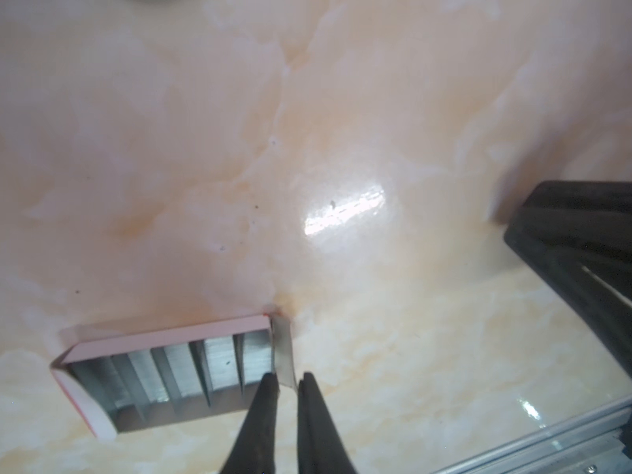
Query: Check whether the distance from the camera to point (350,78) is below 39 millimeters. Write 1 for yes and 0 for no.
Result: 0
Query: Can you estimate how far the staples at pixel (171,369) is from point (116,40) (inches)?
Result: 3.9 inches.
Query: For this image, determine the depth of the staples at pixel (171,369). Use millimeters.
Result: 97 millimeters.
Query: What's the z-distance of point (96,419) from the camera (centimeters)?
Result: 9.4 centimeters.
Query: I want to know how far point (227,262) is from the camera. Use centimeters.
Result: 8.7 centimeters.
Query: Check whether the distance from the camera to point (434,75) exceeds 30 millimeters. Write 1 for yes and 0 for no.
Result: 1
